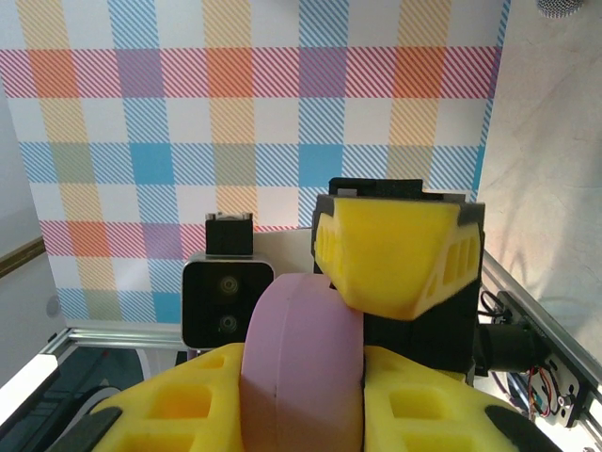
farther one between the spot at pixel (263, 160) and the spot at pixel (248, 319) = spot at pixel (263, 160)
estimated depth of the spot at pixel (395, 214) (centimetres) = 8
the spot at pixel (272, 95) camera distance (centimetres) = 70
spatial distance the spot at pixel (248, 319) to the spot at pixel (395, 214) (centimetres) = 10
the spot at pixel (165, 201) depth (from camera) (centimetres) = 80
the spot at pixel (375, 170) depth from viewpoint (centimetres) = 74
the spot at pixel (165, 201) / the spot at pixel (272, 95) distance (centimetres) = 32
